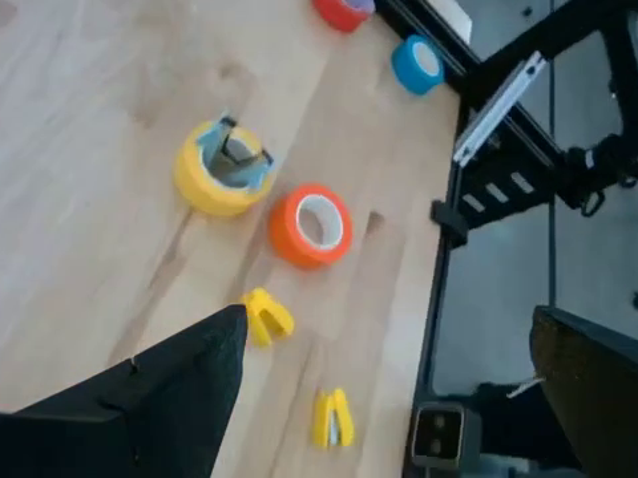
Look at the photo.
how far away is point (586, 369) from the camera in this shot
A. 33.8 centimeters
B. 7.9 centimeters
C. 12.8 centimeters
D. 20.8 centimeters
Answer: B.
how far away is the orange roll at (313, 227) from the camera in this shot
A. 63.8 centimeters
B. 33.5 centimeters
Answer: B.
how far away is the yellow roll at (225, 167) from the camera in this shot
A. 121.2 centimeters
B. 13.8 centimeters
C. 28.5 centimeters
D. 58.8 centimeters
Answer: C.
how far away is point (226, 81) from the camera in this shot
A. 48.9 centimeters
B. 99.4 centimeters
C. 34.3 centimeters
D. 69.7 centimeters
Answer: C.
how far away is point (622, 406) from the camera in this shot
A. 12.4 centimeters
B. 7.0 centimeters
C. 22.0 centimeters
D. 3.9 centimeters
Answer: B.
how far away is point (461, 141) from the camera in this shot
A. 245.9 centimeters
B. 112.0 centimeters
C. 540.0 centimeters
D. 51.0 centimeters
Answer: D.
